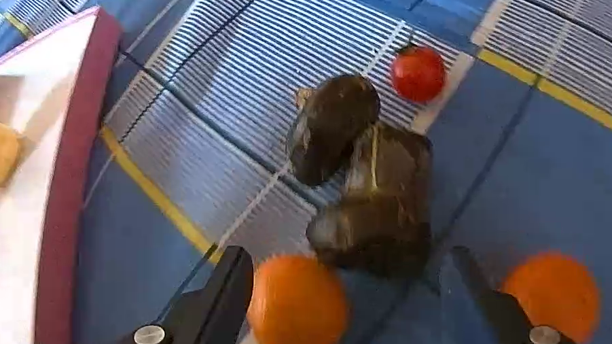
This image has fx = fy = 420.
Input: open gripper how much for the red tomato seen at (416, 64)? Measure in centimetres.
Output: 2.5 cm, roughly.
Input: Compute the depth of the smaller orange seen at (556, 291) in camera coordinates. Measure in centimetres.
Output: Estimated at 11.8 cm.
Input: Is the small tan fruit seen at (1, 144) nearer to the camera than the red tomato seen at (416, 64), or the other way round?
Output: The red tomato sits closer.
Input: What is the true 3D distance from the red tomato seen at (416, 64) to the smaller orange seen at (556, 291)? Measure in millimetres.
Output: 112 mm or so.
